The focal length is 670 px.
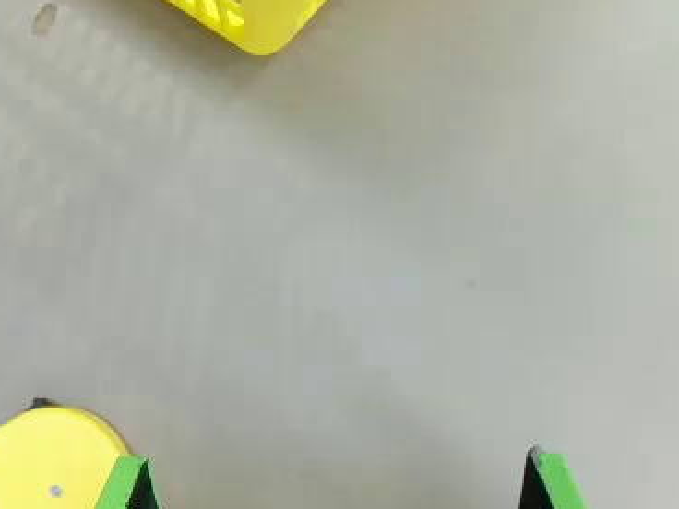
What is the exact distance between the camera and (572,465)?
0.849 feet

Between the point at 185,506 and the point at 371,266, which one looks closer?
the point at 185,506

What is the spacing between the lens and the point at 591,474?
0.259 meters

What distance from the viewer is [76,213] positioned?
0.820 feet

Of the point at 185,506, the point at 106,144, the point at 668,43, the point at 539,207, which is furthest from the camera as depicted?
the point at 668,43

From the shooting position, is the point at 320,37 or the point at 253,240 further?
the point at 320,37

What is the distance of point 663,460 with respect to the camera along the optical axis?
265 millimetres

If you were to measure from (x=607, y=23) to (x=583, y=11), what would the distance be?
0.046 feet

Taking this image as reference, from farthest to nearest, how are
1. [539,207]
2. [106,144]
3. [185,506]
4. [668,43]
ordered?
[668,43] > [539,207] > [106,144] > [185,506]

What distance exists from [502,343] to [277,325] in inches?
3.59

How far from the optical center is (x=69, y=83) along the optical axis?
26.0 centimetres

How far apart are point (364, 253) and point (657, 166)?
0.151 metres

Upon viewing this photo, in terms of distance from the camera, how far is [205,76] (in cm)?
26.9

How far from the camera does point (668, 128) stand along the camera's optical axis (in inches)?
11.77

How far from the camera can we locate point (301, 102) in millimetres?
273

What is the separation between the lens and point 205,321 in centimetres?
24.9

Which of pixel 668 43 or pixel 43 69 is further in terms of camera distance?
pixel 668 43

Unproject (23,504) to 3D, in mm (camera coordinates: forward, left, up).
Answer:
(206, 111, -88)

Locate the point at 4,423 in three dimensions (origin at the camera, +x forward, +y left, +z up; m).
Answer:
(0.230, 0.129, -0.065)

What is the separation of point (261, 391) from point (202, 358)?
2.6cm

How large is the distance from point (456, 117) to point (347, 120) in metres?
0.048

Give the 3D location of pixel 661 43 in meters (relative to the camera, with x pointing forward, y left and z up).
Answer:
(0.309, -0.168, 0.111)

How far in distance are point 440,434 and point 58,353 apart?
0.152 m
